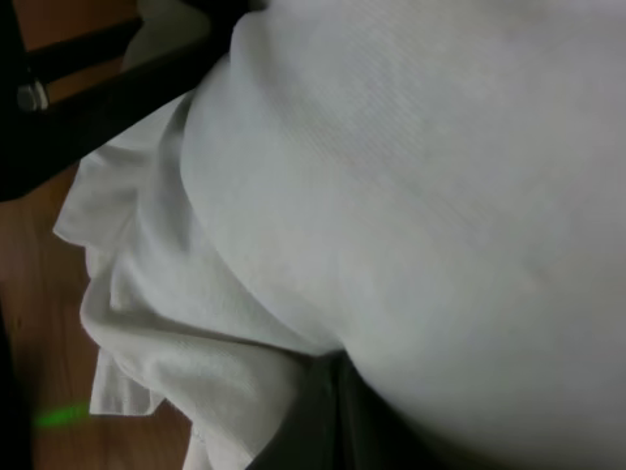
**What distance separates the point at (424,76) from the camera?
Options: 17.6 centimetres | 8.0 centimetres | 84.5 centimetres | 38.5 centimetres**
8.0 centimetres

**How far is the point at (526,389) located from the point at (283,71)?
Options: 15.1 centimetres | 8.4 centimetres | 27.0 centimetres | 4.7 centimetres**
8.4 centimetres

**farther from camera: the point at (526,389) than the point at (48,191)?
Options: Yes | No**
No

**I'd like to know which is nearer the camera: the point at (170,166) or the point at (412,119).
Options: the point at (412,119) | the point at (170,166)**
the point at (412,119)

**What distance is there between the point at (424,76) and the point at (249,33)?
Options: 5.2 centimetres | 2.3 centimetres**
5.2 centimetres

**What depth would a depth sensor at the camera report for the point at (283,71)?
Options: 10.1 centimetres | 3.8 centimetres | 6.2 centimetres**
10.1 centimetres

